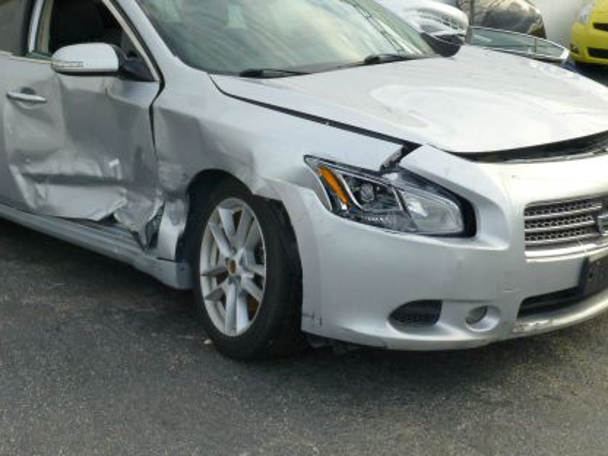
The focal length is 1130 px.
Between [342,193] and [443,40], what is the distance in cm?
206

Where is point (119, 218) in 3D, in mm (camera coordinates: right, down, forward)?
(-822, -42, 5008)

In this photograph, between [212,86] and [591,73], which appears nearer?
[212,86]

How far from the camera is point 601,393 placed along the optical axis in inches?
169

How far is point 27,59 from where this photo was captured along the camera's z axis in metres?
5.56

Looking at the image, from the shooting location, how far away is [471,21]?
13920 mm

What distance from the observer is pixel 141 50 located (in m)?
4.94

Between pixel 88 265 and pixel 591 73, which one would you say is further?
pixel 591 73

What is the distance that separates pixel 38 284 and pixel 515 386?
2.45 metres

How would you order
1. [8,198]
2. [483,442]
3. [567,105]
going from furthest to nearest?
[8,198] → [567,105] → [483,442]

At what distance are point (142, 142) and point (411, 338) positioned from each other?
1.52 m

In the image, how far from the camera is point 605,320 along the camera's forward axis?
500 cm

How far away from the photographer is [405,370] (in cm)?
449

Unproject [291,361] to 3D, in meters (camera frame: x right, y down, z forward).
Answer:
(-0.05, 0.53, 4.55)

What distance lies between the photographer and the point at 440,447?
3.87 metres

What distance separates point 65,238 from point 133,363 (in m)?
1.04

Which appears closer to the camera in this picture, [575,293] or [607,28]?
[575,293]

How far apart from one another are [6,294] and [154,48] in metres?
1.44

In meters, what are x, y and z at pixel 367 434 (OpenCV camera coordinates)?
(0.22, 0.71, 3.97)

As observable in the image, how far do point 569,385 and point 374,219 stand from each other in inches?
40.6

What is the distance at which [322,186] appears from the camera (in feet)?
13.4

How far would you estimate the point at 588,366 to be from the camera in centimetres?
454

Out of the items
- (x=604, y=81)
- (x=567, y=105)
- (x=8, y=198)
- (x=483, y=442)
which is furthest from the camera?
(x=604, y=81)
